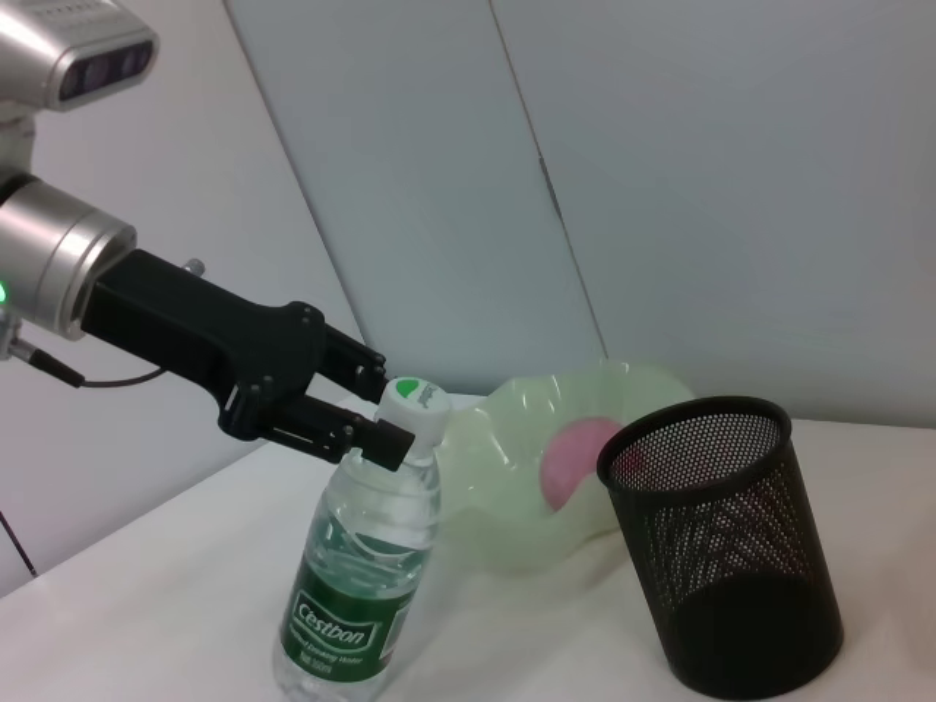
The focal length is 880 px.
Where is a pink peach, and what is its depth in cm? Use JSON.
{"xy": [578, 455], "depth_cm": 53.5}
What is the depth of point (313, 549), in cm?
41.3
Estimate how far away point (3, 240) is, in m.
0.33
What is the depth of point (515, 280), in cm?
75.6
